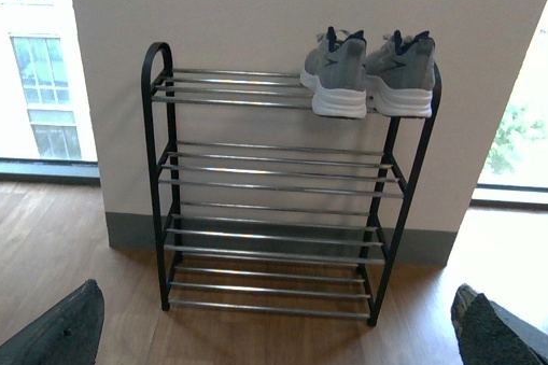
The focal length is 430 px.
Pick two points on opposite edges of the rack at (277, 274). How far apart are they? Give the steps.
Real size ≈ 49.4 cm
Edge pixels: (150, 174), (413, 197)
Apparent size = √((413 − 150)² + (197 − 174)²) = 264 px
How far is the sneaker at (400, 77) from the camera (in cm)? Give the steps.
Real size ≈ 12.3 cm
Edge pixels: (400, 32), (400, 115)
Apparent size = 115 − 32 = 83 px
Distance = focal length × real size ÷ apparent size = 430 × 12.3 ÷ 83 = 63.7 cm
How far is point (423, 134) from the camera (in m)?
0.721
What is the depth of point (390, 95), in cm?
64.9
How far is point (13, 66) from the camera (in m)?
1.392
